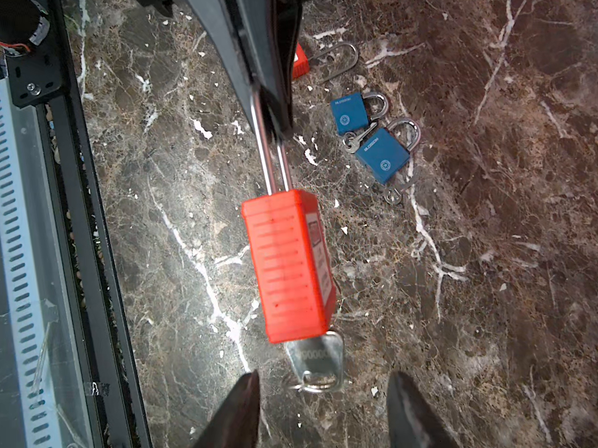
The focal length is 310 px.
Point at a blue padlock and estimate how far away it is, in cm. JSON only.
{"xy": [350, 112], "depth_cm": 34.0}
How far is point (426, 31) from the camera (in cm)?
36.2
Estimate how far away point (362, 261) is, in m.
0.324
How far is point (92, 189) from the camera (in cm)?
37.0
